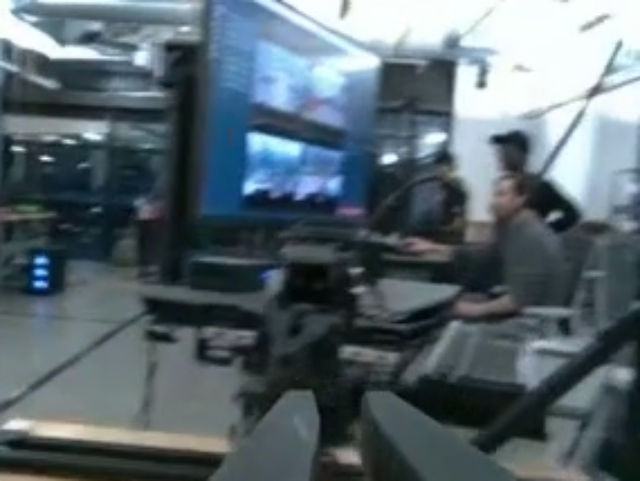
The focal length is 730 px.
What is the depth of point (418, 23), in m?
4.90
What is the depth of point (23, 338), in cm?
450.0
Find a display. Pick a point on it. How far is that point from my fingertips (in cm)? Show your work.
Where the fingertips would meet: at (336, 415), depth ≈ 11.0 cm
Display: at (290, 75), depth ≈ 134.7 cm
Forward = object depth - fingertip depth = 134.7 - 11.0 = 123.7 cm
Right of the fingertips ≈ 3.1 cm
Down from the fingertips ≈ -41.3 cm
Distance = √(forward² + right² + down²) = √(123.7² + 3.1² + (-41.3)²) = 130.4 cm
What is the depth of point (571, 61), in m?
4.86
